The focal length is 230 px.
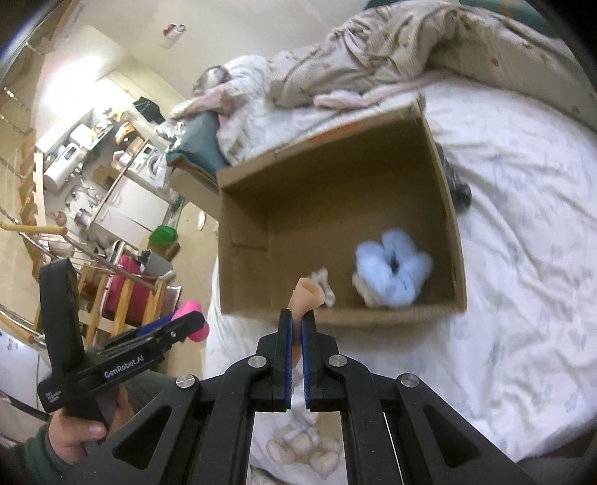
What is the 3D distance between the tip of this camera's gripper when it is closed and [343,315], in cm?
11.3

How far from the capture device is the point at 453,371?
7.26 inches

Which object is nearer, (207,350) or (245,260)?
(245,260)

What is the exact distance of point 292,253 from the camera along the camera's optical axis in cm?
35.8

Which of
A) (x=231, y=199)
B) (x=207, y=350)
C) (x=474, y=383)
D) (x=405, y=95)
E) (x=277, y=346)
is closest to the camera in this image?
(x=277, y=346)

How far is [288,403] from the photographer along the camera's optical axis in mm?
66

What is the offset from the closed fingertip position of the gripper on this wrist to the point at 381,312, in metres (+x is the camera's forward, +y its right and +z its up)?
(0.082, 0.082, -0.016)

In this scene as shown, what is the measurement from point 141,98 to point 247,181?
352.0 cm

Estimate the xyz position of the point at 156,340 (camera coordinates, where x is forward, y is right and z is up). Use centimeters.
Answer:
(14.0, -10.4, -6.1)

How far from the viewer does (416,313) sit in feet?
0.582

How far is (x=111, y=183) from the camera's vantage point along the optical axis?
2014 mm

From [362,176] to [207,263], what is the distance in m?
1.371

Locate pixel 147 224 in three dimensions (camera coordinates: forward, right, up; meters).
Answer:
(2.279, -1.754, 0.406)

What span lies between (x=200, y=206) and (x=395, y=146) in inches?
41.44

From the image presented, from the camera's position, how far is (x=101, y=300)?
1.410 metres

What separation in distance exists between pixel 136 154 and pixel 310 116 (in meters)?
2.743

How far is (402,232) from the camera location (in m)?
0.250

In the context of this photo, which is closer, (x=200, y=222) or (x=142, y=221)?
(x=200, y=222)

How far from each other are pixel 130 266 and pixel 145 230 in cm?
76.8

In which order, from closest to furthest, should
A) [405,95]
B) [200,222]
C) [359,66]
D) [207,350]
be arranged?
[207,350] < [405,95] < [359,66] < [200,222]

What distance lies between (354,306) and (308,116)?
59.1 centimetres

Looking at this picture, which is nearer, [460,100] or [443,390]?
[443,390]

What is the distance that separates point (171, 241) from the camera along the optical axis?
197.7 centimetres

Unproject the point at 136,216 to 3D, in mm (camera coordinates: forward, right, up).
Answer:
(2145, -1852, 488)

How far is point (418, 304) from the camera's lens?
0.237m

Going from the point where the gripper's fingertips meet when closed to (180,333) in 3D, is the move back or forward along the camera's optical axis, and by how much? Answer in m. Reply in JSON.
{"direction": "forward", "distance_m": 0.047}

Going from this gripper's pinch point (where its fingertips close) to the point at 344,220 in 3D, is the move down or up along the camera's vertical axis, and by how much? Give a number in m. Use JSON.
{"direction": "up", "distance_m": 0.090}
